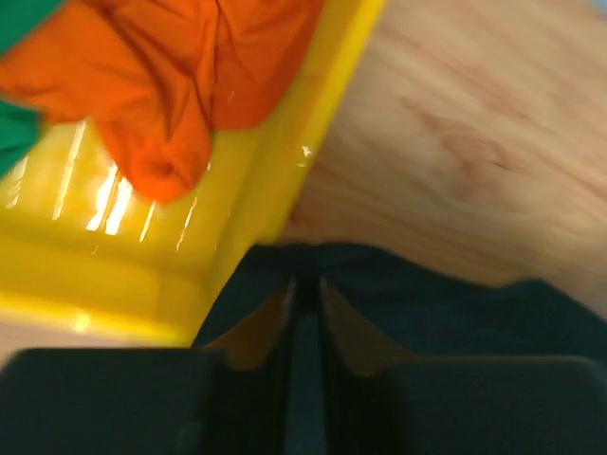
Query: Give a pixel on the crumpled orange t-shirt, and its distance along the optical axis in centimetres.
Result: <191, 66>, 20.4 cm
